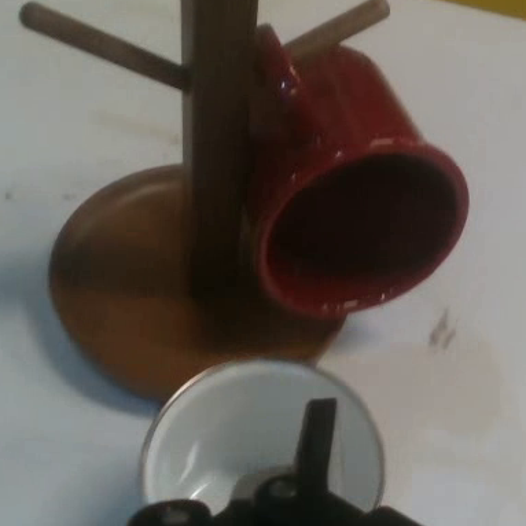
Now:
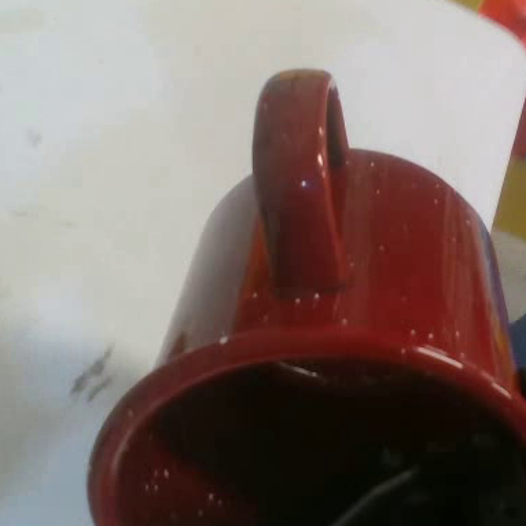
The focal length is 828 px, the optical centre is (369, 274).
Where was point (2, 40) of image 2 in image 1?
hidden
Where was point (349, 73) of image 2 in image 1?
out of view
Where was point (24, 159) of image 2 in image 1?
hidden
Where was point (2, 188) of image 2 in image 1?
hidden
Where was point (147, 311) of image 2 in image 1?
[462, 281]
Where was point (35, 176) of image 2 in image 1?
hidden
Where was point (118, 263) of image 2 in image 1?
hidden
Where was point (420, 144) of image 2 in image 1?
out of view
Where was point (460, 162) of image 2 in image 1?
out of view
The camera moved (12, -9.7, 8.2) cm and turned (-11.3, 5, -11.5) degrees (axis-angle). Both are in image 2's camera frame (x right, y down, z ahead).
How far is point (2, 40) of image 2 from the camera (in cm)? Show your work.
Same point in image 1: hidden, so can't triangulate
Estimated depth ≈ 40.8 cm
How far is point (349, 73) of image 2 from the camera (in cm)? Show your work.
Same point in image 1: out of view, so can't triangulate
Estimated depth ≈ 47.7 cm
